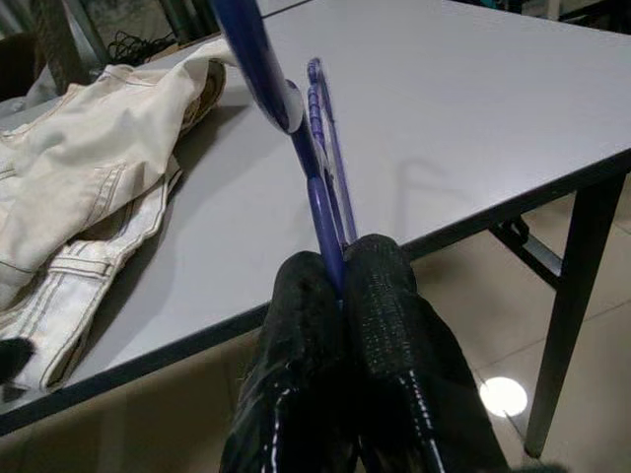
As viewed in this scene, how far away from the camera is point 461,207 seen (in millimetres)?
229

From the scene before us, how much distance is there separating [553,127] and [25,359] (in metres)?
0.335

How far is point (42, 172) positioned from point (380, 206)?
24.9 cm

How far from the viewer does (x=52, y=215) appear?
0.250 meters

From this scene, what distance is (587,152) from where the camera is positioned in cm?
23.8

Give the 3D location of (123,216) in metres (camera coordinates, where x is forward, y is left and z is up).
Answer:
(0.279, 0.134, 0.012)

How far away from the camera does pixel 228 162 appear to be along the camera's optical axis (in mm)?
338

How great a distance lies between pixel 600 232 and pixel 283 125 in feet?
1.276

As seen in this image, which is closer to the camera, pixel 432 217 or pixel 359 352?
pixel 359 352

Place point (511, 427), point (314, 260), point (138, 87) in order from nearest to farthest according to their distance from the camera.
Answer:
point (314, 260)
point (138, 87)
point (511, 427)

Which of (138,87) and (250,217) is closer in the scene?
(250,217)

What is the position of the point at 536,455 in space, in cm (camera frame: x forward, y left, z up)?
(72.4, -40.1, -40.2)

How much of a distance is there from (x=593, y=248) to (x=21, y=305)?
45.1 centimetres

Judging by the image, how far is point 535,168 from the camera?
238 mm

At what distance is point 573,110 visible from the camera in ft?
0.900

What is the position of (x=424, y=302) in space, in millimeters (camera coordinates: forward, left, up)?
(70, -19, -12)

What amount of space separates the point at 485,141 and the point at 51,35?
1.427 metres

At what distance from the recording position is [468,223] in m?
0.223

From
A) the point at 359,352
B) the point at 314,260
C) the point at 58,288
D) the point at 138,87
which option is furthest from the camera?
the point at 138,87

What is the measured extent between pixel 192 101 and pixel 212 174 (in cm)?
7.0

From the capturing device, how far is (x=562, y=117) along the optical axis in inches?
10.68

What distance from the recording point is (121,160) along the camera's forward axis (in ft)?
1.028
